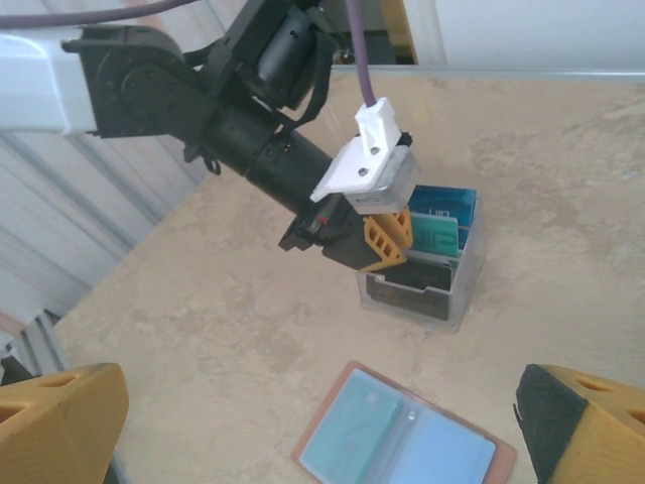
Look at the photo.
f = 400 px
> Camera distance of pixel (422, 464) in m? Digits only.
0.310
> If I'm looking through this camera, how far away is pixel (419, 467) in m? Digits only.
0.310
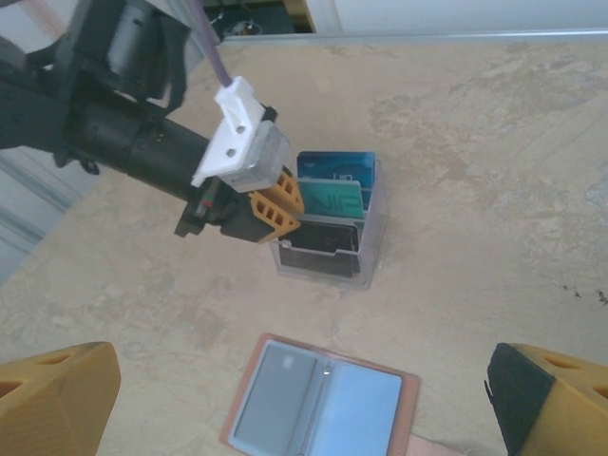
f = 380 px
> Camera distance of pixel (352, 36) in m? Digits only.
0.643
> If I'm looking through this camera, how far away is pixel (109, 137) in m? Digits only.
0.270
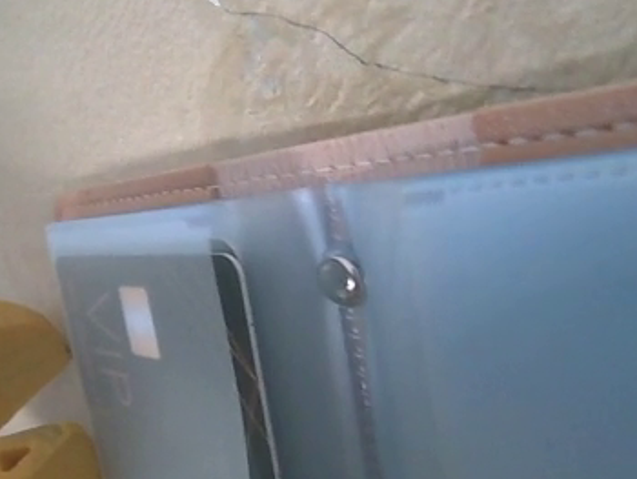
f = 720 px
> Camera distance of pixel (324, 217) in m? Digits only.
0.087
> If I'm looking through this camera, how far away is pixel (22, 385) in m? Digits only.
0.160
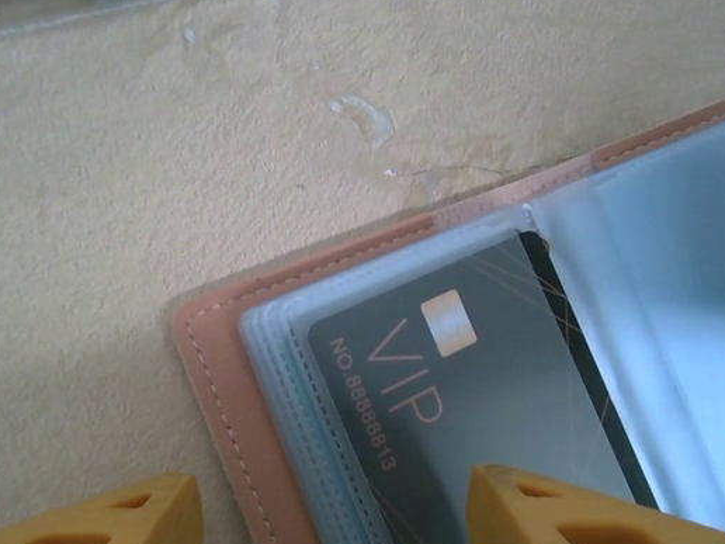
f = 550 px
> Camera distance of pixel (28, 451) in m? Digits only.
0.090
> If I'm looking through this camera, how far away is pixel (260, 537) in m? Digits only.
0.099
